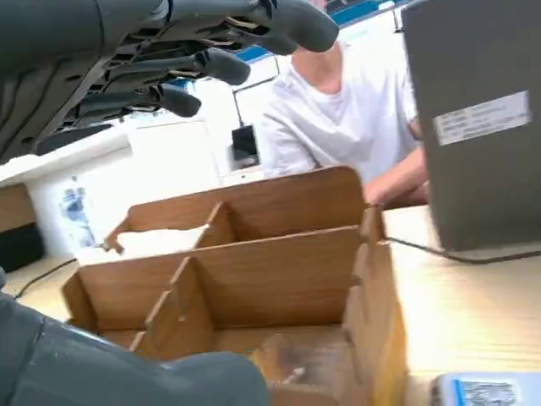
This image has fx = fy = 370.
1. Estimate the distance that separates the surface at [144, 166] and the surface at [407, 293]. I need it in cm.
The 3D distance between the surface at [144, 166] and the surface at [407, 293] comes to 43.6 cm.
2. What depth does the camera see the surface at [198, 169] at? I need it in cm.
In this image, the depth of the surface at [198, 169] is roughly 71.6 cm.
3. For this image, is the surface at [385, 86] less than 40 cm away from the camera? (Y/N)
N
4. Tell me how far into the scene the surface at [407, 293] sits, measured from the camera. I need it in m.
Looking through the camera, the surface at [407, 293] is about 0.344 m away.
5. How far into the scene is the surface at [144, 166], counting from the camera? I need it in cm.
The distance between the lens and the surface at [144, 166] is 58.9 cm.
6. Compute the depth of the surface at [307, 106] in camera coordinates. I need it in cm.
The camera sees the surface at [307, 106] at a depth of 83.3 cm.
